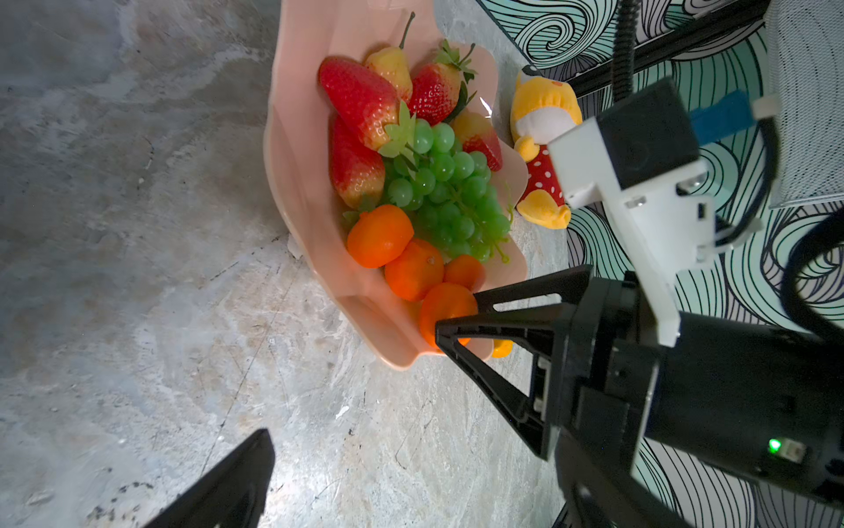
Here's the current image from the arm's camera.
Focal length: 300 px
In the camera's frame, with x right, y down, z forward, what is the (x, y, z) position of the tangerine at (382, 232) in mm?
(-19, -21, 171)
